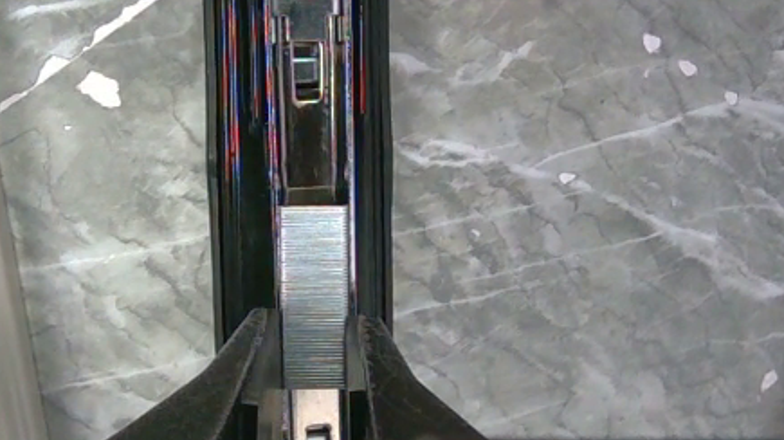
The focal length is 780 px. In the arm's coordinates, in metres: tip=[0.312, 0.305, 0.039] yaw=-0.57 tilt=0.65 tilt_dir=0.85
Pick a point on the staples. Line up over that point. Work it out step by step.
Staples: pixel (314, 294)
Going straight down, the gripper lands at: (321, 330)
Gap right in the picture ≈ -0.001 m
Gap up in the picture ≈ 0.008 m
Picture right, in the arm's axes = (cos(yaw), sin(yaw)) = (cos(-0.57), sin(-0.57)) = (0.842, -0.540)
Picture up, in the arm's axes = (-sin(yaw), cos(yaw)) = (0.540, 0.842)
Move = gap right × picture right + gap up × picture up = -0.001 × (0.842, -0.540) + 0.008 × (0.540, 0.842) = (0.003, 0.007) m
New position = tip + move = (0.312, 0.305) + (0.003, 0.007) = (0.315, 0.312) m
Distance to move = √(0.003² + 0.007²) = 0.008 m
Lined up already (within 0.02 m)? 0.008 < 0.02, so yes
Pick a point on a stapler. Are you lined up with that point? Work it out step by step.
Stapler: pixel (301, 74)
Going straight down, the gripper lands at: (321, 330)
Gap right in the picture ≈ -0.002 m
Gap up in the picture ≈ 0.047 m
Picture right, in the arm's axes = (cos(yaw), sin(yaw)) = (cos(-0.57), sin(-0.57)) = (0.842, -0.540)
Picture up, in the arm's axes = (-sin(yaw), cos(yaw)) = (0.540, 0.842)
Move = gap right × picture right + gap up × picture up = -0.002 × (0.842, -0.540) + 0.047 × (0.540, 0.842) = (0.024, 0.041) m
New position = tip + move = (0.312, 0.305) + (0.024, 0.041) = (0.336, 0.346) m
Distance to move = √(0.024² + 0.041²) = 0.048 m
Lined up (within 0.02 m)? 0.048 ≥ 0.02, so no
